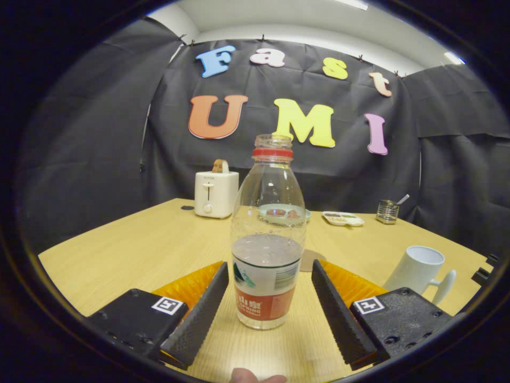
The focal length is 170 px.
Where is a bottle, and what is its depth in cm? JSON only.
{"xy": [268, 216], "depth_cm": 12.3}
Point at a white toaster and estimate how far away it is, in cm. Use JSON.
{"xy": [215, 185], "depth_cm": 55.3}
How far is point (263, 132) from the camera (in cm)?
83.3
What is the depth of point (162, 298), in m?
0.066
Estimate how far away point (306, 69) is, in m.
0.793
